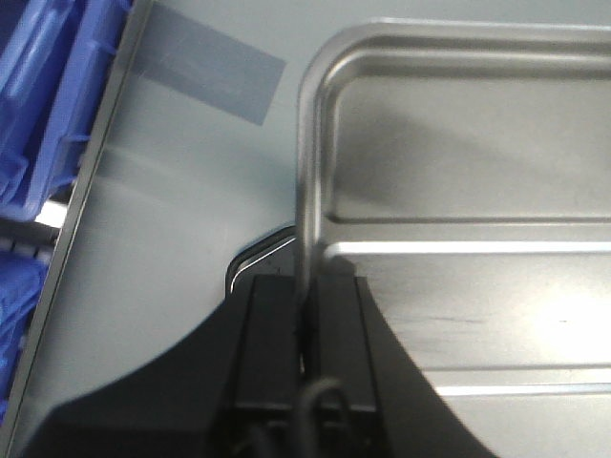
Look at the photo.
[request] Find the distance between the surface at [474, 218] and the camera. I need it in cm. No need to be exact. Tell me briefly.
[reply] It's roughly 13cm from the lens.
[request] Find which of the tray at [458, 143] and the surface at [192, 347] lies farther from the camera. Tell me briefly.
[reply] That's the tray at [458, 143].
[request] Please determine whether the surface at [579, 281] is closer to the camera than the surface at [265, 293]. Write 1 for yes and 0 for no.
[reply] 0
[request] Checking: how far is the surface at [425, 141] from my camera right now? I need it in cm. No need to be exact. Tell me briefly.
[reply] Approximately 12cm.
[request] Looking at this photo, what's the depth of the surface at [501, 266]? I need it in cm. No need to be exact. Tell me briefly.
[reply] Roughly 13cm.
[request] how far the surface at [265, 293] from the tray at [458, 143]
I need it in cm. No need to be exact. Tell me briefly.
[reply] approx 6cm
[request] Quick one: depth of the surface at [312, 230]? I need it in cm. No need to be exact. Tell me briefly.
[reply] About 12cm.
